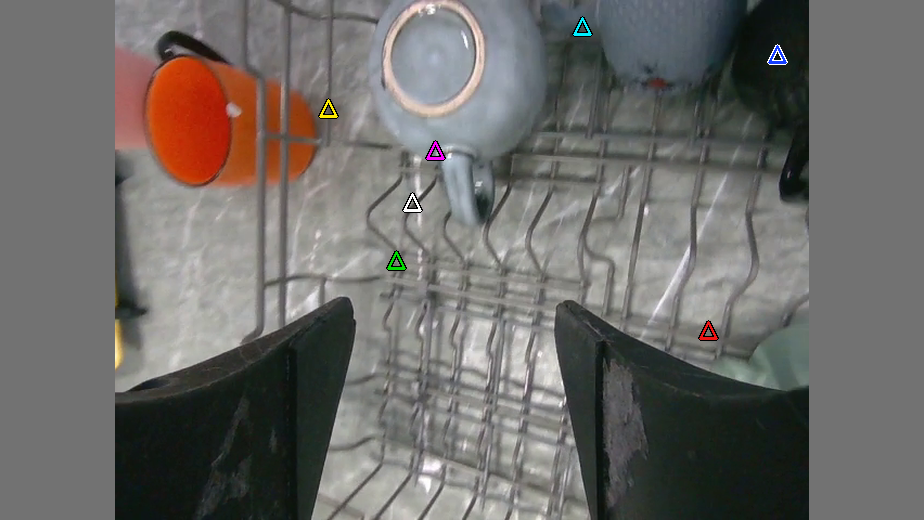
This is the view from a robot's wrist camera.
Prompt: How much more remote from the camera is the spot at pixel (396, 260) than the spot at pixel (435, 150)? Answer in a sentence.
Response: Relative to the spot at pixel (435, 150), the spot at pixel (396, 260) is further back by 12.1 cm.

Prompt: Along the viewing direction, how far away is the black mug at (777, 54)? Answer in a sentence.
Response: From where the picture was taken, the black mug at (777, 54) is about 18.8 cm away.

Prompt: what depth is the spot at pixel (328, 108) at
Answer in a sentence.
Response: From the viewpoint of this photo, the spot at pixel (328, 108) is 34.4 cm away.

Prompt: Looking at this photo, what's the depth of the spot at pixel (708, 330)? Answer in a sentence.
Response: The spot at pixel (708, 330) lies at roughly 26.4 cm from the camera.

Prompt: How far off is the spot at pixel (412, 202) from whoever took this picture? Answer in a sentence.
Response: The range from the camera to the spot at pixel (412, 202) is 33.0 cm.

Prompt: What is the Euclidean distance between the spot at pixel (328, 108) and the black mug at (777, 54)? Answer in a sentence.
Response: Measured point to point, the spot at pixel (328, 108) and the black mug at (777, 54) are 29.8 cm apart.

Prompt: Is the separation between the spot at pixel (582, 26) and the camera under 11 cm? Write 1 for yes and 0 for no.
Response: 0

